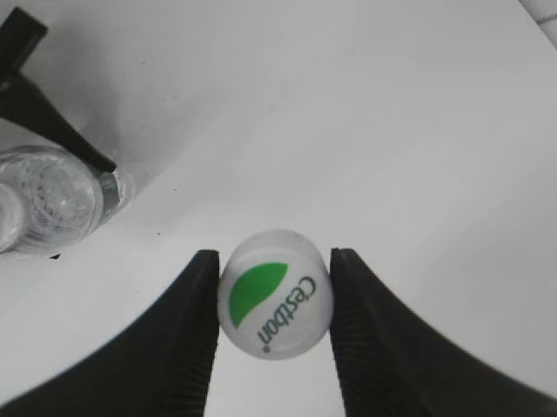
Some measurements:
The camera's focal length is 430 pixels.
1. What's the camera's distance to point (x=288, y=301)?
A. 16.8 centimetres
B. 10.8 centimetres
B. 10.8 centimetres
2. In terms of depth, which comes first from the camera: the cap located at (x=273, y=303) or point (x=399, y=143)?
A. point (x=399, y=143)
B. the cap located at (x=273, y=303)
B. the cap located at (x=273, y=303)
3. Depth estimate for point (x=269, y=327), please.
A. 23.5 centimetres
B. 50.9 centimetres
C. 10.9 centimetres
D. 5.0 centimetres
C. 10.9 centimetres
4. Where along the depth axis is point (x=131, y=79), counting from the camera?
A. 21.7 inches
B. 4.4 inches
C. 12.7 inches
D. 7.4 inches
C. 12.7 inches
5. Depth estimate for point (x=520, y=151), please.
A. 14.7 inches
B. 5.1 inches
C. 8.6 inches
A. 14.7 inches
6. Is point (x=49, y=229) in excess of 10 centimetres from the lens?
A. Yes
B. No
A. Yes
